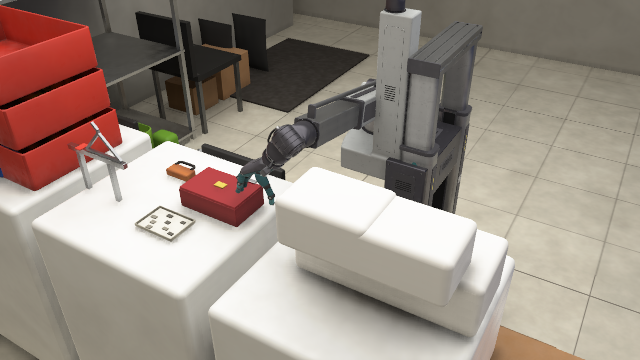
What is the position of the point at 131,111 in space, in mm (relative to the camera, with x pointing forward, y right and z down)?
(4060, -1371, -498)

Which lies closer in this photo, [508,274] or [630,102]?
[508,274]

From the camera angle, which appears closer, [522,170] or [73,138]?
[73,138]

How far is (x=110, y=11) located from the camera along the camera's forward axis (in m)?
3.874

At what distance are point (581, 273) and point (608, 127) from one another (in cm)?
168.5

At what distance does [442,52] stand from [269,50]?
3.632 metres

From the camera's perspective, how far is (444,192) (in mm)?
2349

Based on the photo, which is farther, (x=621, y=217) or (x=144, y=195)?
(x=621, y=217)

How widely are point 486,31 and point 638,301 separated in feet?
10.829

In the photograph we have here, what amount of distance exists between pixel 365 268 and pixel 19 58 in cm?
124.0

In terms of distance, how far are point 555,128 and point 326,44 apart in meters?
2.360

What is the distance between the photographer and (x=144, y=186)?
184.5 cm

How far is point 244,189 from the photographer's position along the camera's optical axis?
5.577 ft

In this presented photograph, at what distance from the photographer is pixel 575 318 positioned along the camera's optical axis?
97.44 inches

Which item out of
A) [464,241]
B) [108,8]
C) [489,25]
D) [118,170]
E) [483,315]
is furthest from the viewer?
[489,25]

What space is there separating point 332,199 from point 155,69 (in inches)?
114.64

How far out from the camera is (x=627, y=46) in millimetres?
4671

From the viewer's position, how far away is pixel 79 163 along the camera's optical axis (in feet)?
5.848

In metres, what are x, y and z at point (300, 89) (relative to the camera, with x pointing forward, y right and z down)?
(4.487, -0.157, -0.727)

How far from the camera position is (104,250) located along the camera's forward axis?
157.6 centimetres

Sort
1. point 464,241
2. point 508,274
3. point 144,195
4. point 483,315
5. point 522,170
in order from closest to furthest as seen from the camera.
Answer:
point 464,241 → point 483,315 → point 508,274 → point 144,195 → point 522,170

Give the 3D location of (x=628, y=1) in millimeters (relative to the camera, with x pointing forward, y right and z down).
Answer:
(4512, 2493, -1442)

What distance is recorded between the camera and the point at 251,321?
1.354m
